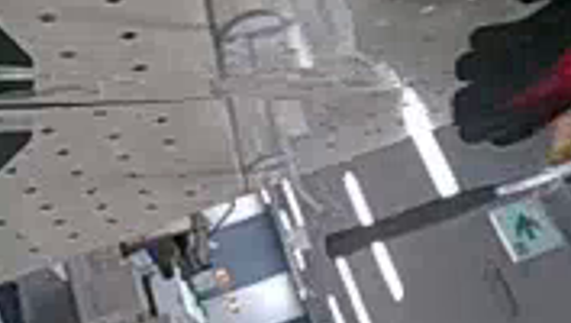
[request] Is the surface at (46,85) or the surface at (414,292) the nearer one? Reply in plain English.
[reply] Of the surface at (46,85) and the surface at (414,292), the one in front from the camera's view is the surface at (46,85).
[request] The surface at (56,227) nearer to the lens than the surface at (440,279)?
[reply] yep
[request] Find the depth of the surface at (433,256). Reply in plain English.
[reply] In camera coordinates, the surface at (433,256) has a depth of 3.429 m.
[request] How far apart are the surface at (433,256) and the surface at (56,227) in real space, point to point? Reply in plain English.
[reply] The segment joining the surface at (433,256) and the surface at (56,227) has a length of 3.099 m.
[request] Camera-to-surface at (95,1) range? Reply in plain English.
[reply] The estimated depth of the surface at (95,1) from the camera is 0.302 m.
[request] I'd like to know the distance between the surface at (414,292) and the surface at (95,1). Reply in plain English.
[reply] The real-world distance between the surface at (414,292) and the surface at (95,1) is approximately 3.527 m.
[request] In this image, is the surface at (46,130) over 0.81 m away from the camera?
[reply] nope
